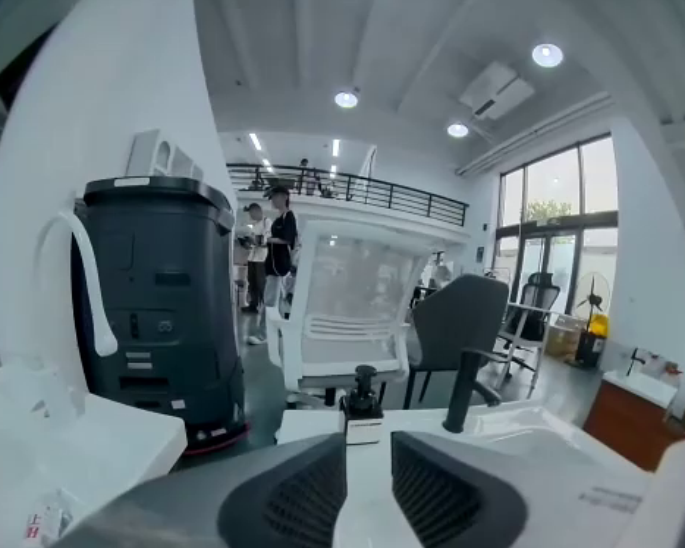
> What is the distance between the camera and the spot at (451, 204), in cm?
538.9 centimetres.
> Is it the case that the spot at (260, 406) is closer to the camera than the spot at (207, 328)?
No.
> Are the camera and the spot at (540, 360) more than 280 centimetres apart?
No.
> Is the spot at (458, 391) more than 70 centimetres from where the picture was taken?
No.
> From this vantage point, how far off is the spot at (544, 254), in cm?
343.5 centimetres.
> Tell me the distance between the camera and the spot at (465, 344). Give it in cm.
76.6 centimetres.
